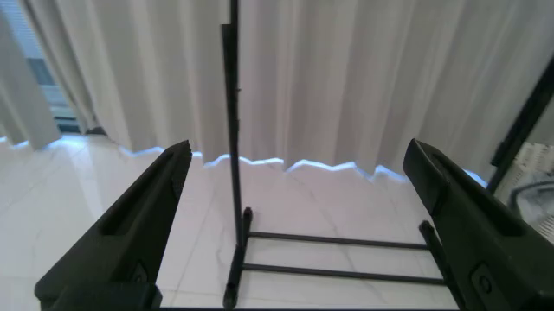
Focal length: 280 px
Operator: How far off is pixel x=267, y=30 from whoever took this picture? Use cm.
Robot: ~115.1 cm
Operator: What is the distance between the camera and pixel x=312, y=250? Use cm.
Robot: ~102.0 cm
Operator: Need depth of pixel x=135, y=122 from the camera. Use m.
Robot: ~1.413 m
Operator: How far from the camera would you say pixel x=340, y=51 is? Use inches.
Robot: ~46.3 in
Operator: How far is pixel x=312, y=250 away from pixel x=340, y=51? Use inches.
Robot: ~32.0 in
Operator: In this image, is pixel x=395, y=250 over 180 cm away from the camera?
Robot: nope
